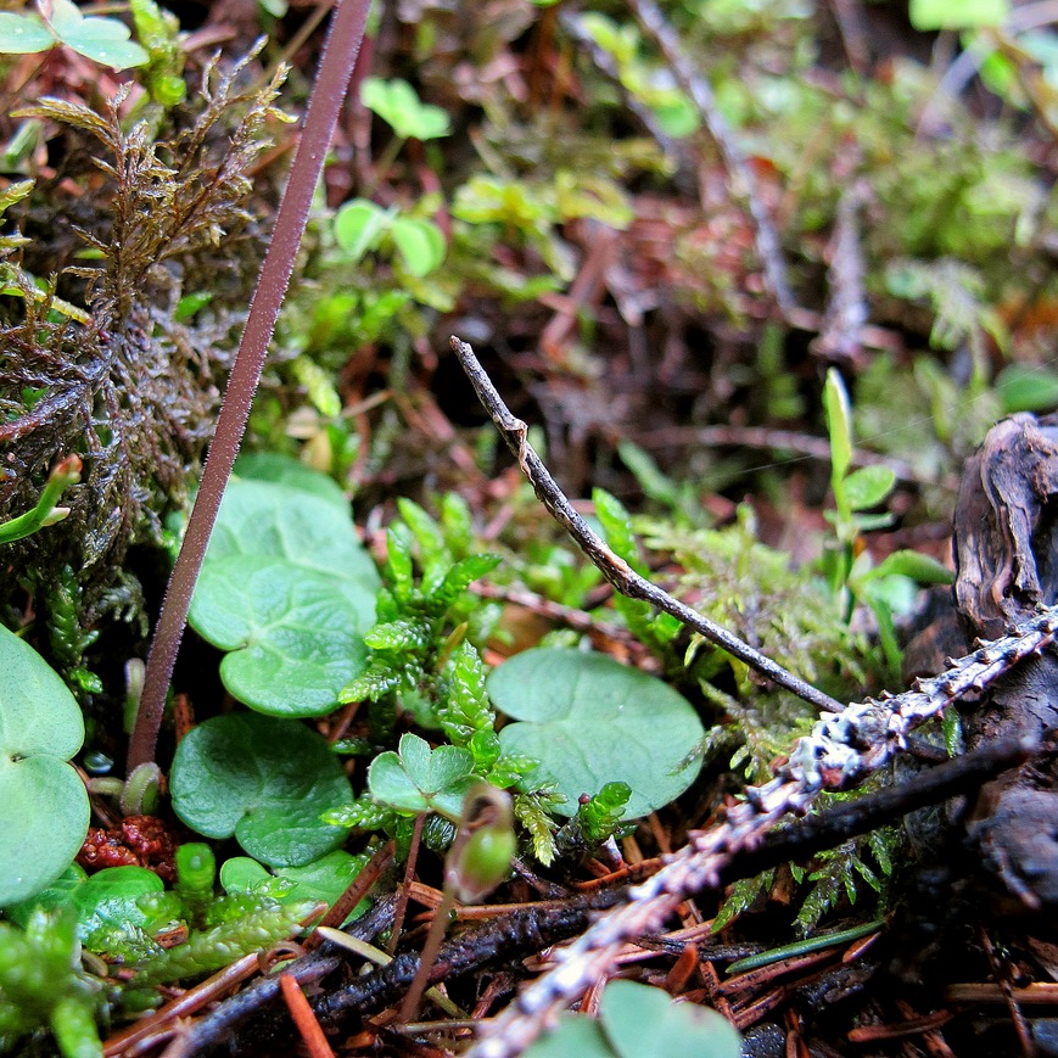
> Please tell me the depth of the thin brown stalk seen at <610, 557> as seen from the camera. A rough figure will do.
4 inches
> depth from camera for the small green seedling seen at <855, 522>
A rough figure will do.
5 inches
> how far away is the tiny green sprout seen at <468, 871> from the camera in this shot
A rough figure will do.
3 inches
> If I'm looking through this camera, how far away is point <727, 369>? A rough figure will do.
6 inches
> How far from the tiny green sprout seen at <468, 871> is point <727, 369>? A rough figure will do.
4 inches
